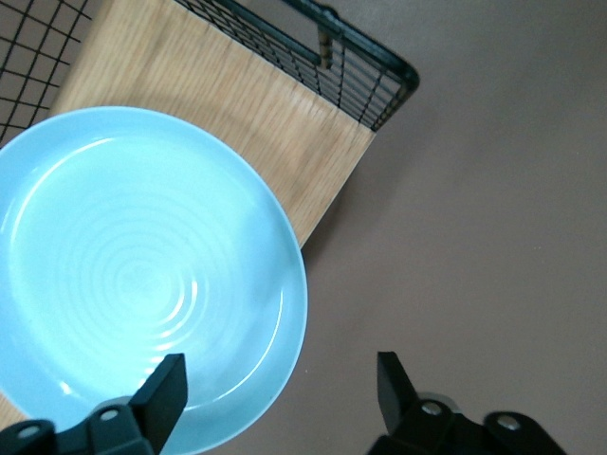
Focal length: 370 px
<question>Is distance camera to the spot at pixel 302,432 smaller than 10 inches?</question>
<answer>nope</answer>
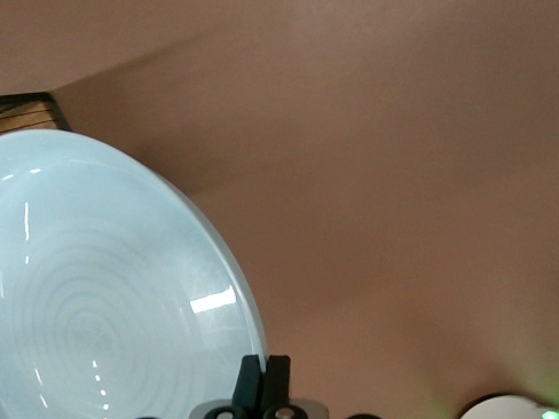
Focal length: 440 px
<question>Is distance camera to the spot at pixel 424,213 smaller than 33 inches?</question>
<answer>yep</answer>
